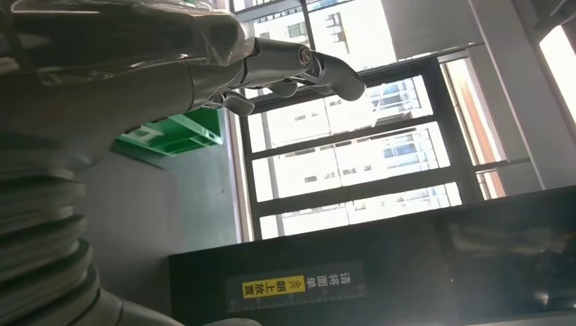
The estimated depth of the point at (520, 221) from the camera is 14.1 in.
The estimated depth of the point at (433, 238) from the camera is 14.8 in.
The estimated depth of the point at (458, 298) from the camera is 13.9 in.
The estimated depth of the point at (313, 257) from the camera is 16.1 in.
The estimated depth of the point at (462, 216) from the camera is 14.7 in.
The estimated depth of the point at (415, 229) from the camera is 15.1 in.
